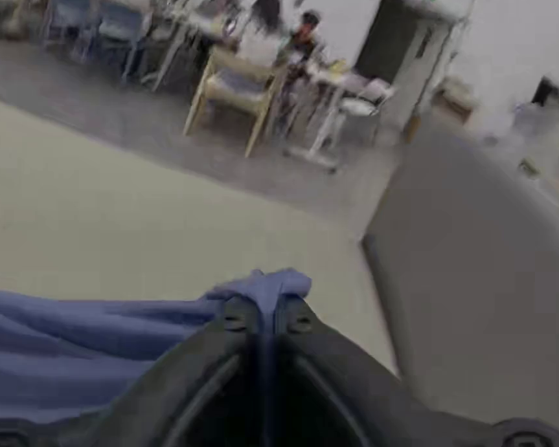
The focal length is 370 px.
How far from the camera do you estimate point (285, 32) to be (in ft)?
8.418

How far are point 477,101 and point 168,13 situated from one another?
4.892m

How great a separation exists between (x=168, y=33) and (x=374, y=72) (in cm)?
418.1

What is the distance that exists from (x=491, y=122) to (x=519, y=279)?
6.728 meters

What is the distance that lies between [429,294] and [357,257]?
0.388m

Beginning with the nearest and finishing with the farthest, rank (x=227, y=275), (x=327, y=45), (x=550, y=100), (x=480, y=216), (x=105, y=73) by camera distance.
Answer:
(x=480, y=216), (x=227, y=275), (x=105, y=73), (x=327, y=45), (x=550, y=100)

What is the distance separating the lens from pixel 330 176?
308.8cm

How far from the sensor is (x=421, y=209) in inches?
38.09

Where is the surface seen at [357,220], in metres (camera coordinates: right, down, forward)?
(0.553, -0.014, 2.585)

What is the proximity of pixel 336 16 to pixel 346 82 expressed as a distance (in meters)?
2.904

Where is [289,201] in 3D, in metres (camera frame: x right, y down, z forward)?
(0.069, -0.144, 2.444)

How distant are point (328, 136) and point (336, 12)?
8.218 ft

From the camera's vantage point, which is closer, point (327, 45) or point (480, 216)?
point (480, 216)

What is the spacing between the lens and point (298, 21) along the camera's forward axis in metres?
4.953

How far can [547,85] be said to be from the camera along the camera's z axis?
18.830 ft

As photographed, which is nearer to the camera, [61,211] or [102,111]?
[61,211]

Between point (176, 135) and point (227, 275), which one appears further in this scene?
point (176, 135)

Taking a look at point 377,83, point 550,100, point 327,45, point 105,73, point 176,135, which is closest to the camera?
point 176,135

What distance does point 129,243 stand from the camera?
0.854m

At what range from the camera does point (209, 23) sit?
10.555 feet

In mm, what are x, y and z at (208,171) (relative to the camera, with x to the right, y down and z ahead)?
(-460, -331, 2353)

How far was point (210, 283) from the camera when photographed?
0.861m

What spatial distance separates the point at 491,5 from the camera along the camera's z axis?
4.787 meters
